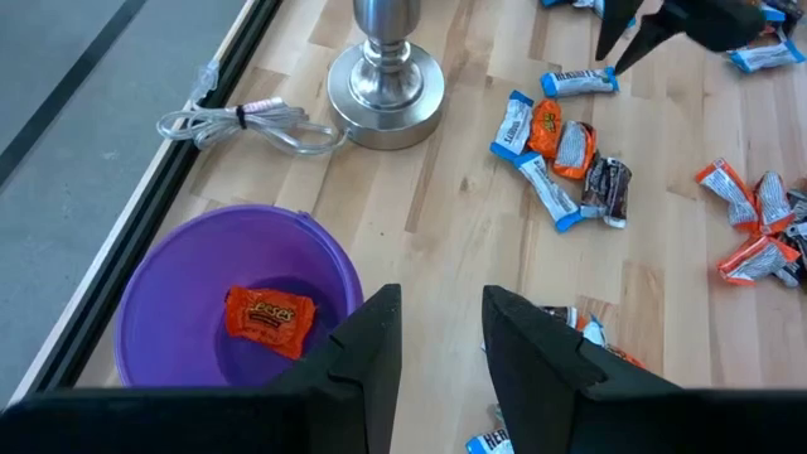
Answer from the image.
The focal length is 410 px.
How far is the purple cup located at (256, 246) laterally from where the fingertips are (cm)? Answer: 13.1 centimeters to the left
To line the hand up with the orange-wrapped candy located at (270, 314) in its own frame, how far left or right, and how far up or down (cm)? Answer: 12.8 centimeters to the left / 13.2 centimeters down
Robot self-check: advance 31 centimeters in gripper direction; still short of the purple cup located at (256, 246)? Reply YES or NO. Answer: NO
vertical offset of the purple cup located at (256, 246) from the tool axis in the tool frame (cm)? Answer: 6.7 centimeters down
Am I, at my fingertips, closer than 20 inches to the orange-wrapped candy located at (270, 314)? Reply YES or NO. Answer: YES
